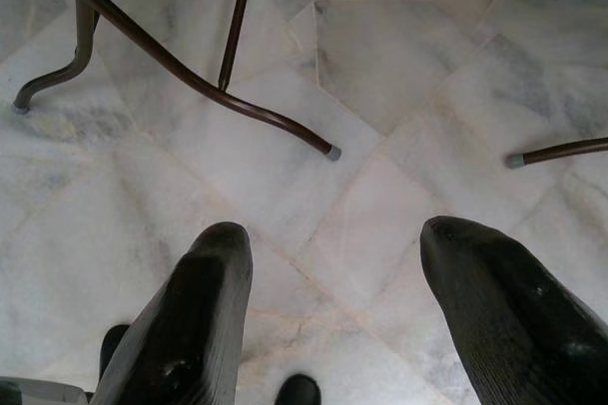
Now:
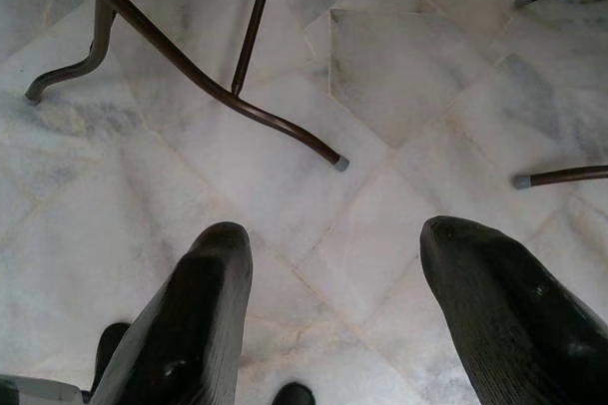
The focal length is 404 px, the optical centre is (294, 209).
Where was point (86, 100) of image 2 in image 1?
[75, 105]
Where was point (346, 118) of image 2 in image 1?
[336, 108]
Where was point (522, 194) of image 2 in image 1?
[516, 172]
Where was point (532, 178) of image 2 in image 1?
[525, 156]
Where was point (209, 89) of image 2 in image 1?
[196, 86]
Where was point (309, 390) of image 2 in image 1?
[314, 381]
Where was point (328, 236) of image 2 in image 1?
[325, 227]
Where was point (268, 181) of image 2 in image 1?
[261, 175]
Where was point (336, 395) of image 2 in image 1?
[341, 384]
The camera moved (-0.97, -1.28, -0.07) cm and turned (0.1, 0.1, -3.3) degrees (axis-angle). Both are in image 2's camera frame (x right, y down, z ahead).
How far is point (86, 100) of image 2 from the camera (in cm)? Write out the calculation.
In image 1: (75, 105)
Lens distortion: small
Without the rotation = (75, 105) rotated by (-0.1, -0.1, 3.3) degrees = (81, 93)
Parallax in y = 93 − 100 = -7 px, too small to triangulate
Estimated depth ≈ 80.0 cm
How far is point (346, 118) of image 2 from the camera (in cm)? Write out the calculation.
In image 1: (336, 108)
Lens distortion: small
Without the rotation = (336, 108) rotated by (-0.1, -0.1, 3.3) degrees = (341, 111)
Parallax in y = 111 − 118 = -7 px, too small to triangulate
Estimated depth ≈ 77.9 cm
